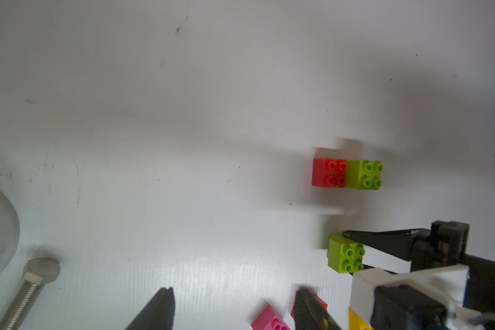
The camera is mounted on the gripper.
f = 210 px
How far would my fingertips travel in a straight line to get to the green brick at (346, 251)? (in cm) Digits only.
20
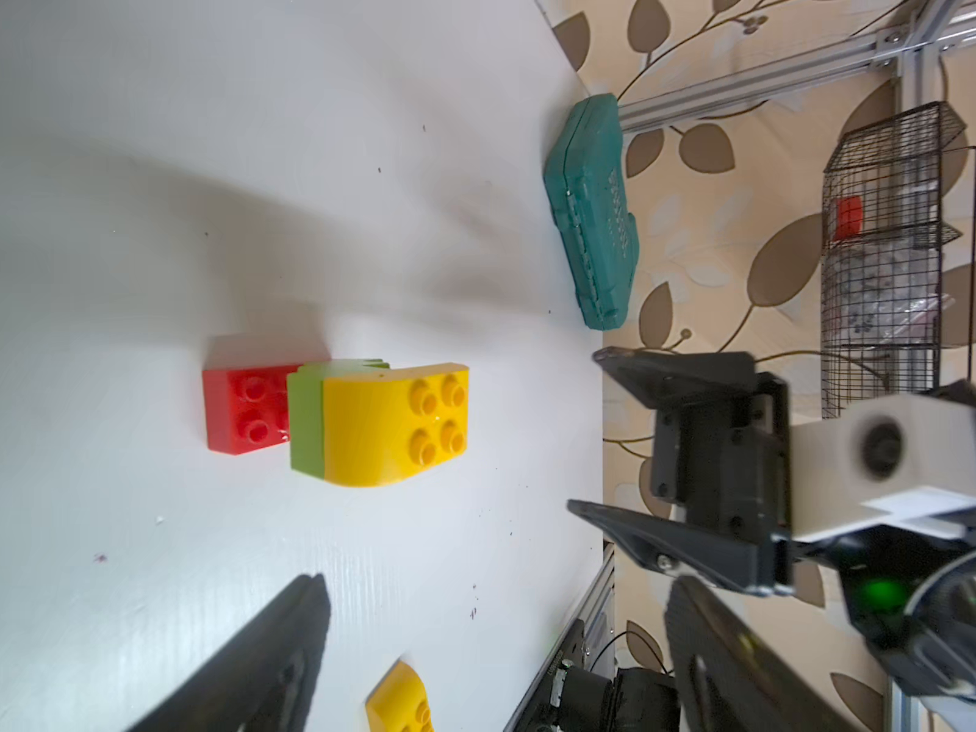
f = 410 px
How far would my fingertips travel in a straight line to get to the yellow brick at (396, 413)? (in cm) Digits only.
6
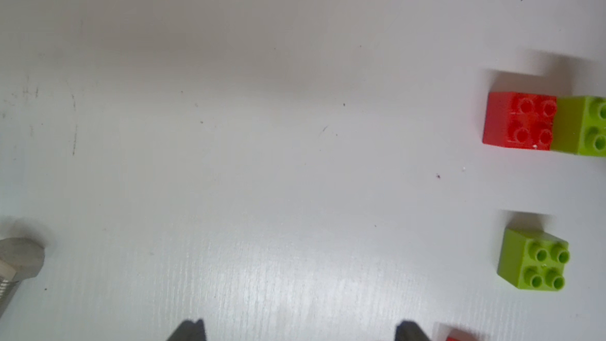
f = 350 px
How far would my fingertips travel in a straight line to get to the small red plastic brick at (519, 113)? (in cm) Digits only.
19
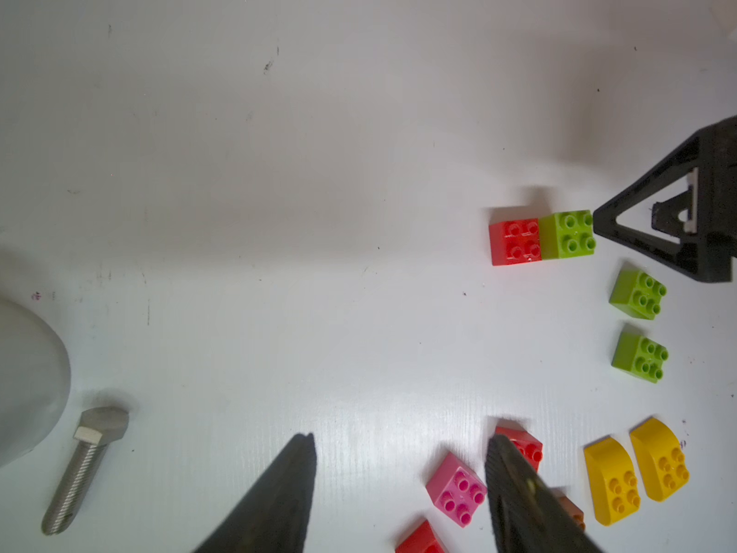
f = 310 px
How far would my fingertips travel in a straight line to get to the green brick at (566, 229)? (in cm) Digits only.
20
